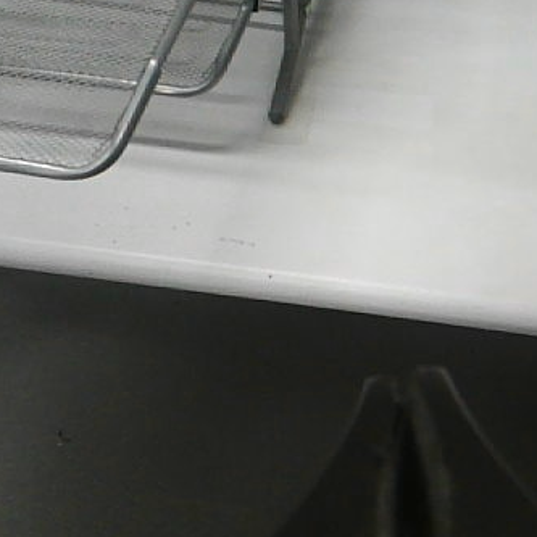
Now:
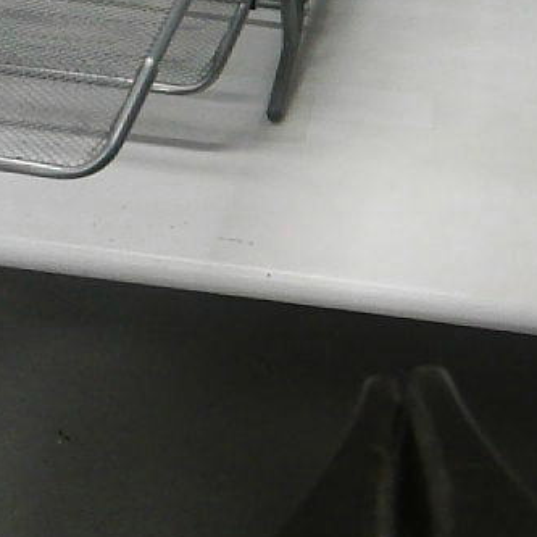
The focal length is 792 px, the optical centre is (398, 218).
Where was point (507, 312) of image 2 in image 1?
[507, 313]
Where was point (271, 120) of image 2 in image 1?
[273, 121]
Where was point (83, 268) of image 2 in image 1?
[85, 269]
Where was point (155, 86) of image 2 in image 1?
[158, 88]
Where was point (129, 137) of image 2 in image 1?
[132, 139]
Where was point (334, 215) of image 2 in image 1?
[336, 216]
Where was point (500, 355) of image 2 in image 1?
[501, 357]
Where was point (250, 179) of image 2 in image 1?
[252, 181]
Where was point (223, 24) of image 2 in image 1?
[225, 27]
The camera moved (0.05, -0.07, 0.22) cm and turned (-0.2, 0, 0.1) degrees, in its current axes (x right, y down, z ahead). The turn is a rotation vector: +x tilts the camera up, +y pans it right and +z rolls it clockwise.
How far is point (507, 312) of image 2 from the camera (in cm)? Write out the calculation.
Same point in image 1: (507, 313)
Lens distortion: small
Corrected for the turn = (507, 313) rotated by (0.2, 0, -0.1) degrees = (507, 310)
Disparity in y = 310 - 312 = -2 px, too small to triangulate
Depth ≈ 42.0 cm
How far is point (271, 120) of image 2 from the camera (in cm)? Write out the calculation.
Same point in image 1: (273, 121)
Lens distortion: small
Corrected for the turn = (273, 121) rotated by (0.2, 0, -0.1) degrees = (273, 118)
Disparity in x = 273 - 271 = 2 px, too small to triangulate
Depth ≈ 49.5 cm
